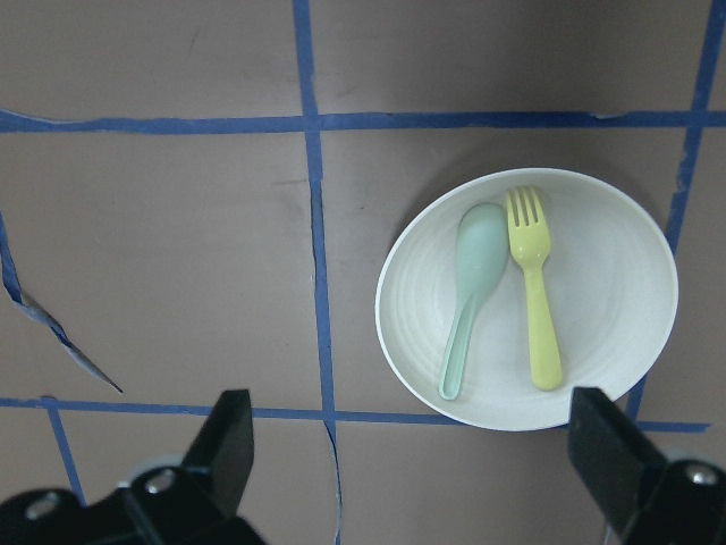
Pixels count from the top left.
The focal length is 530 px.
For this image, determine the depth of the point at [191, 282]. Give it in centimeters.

Approximately 34.9 cm

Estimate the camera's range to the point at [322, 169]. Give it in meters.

Approximately 0.319 m

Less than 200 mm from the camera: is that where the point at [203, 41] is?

No

